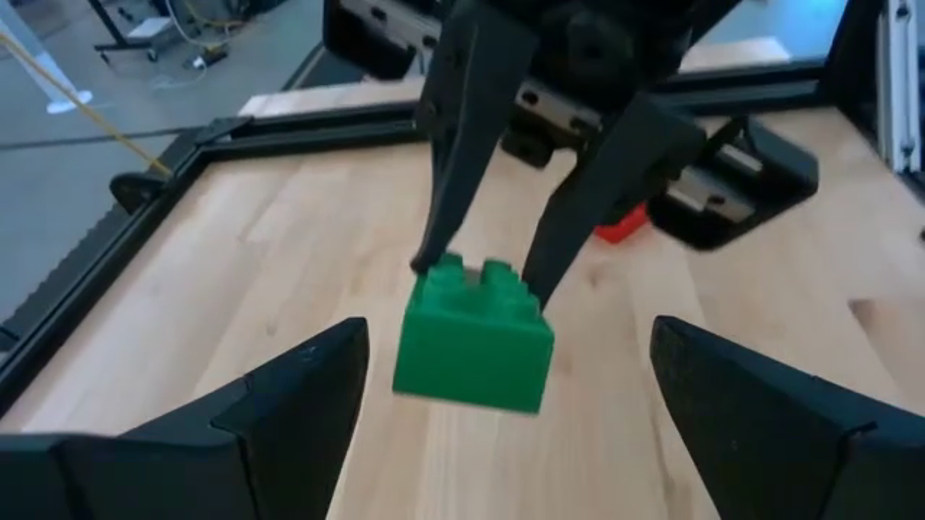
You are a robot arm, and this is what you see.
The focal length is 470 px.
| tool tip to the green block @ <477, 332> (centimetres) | 1.0 |
